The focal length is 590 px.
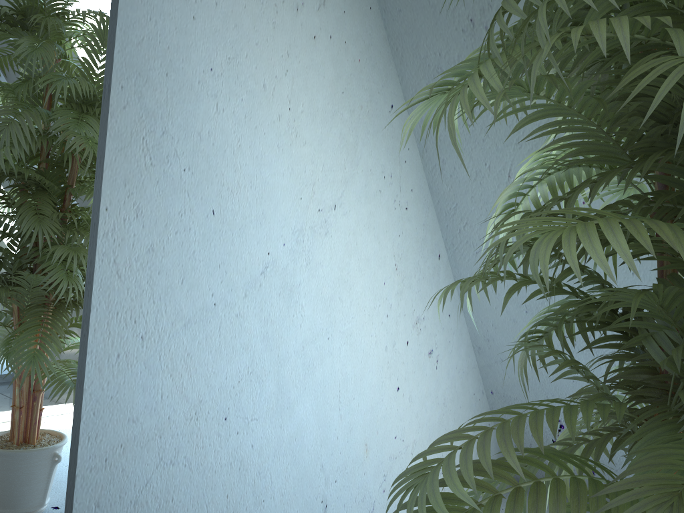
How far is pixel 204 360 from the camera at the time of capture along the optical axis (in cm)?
144

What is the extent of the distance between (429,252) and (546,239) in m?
1.67

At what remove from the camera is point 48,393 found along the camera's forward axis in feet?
3.82

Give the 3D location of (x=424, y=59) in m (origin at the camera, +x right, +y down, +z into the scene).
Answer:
(0.27, -0.64, 1.93)

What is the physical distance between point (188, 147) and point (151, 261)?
11.0 inches

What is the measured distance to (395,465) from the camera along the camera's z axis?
2.12 metres

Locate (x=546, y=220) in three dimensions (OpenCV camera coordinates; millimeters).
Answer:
(212, -38, 614)

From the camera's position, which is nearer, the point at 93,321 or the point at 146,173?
the point at 93,321

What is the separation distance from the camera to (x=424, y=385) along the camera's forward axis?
225 centimetres

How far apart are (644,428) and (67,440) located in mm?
1052

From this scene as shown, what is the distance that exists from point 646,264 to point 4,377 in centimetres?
179

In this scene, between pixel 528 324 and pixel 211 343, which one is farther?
pixel 211 343

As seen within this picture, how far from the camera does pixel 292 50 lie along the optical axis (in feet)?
5.33

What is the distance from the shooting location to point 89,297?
1.21 meters

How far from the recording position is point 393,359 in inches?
81.7

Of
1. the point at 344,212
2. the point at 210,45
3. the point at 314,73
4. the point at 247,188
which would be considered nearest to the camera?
the point at 210,45

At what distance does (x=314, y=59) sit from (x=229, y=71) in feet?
1.07

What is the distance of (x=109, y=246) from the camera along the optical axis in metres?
1.23

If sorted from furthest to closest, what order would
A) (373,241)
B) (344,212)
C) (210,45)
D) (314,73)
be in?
(373,241)
(344,212)
(314,73)
(210,45)

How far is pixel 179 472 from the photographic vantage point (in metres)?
1.40

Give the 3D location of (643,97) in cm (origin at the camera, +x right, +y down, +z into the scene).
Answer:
(41, -21, 80)

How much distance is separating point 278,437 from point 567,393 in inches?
51.7
